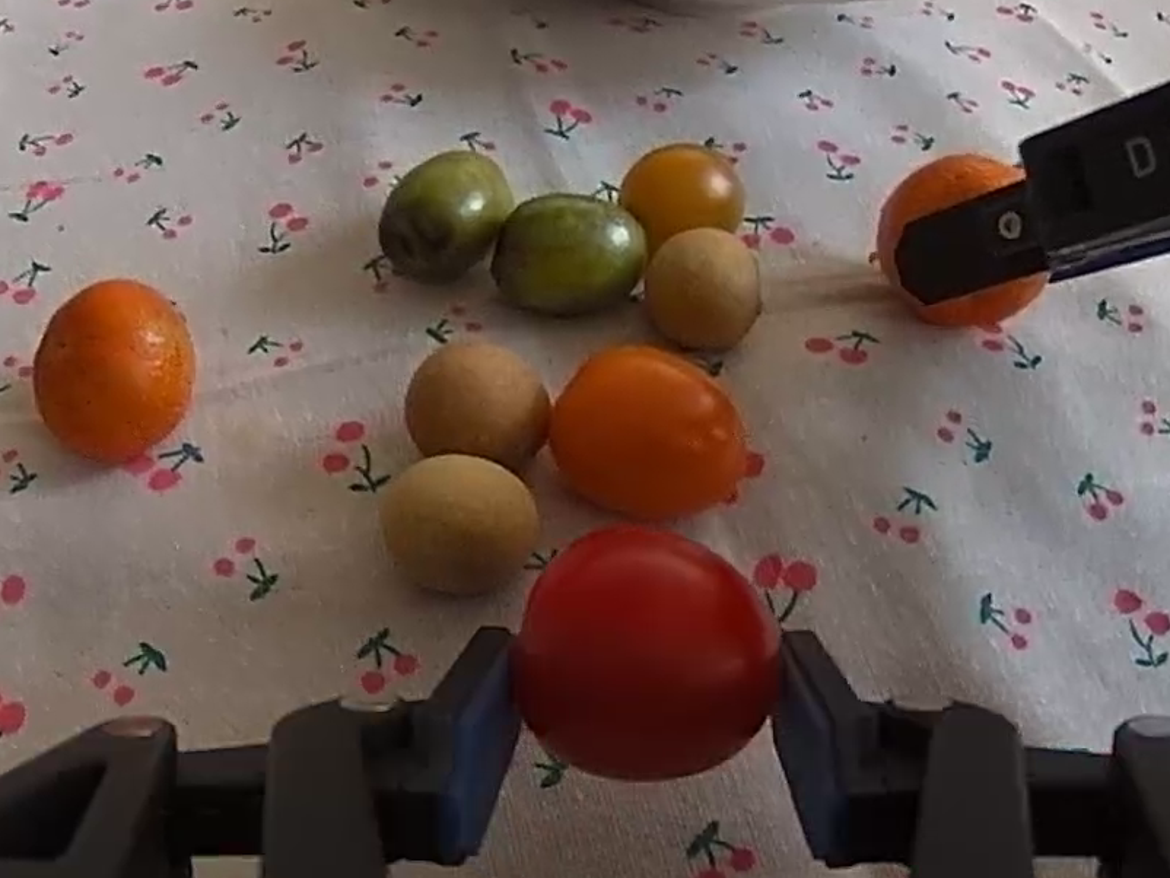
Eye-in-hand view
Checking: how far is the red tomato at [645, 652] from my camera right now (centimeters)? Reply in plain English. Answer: The red tomato at [645, 652] has a depth from the camera of 13.0 centimeters.
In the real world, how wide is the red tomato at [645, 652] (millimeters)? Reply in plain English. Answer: For the red tomato at [645, 652], the width is 34 millimeters.
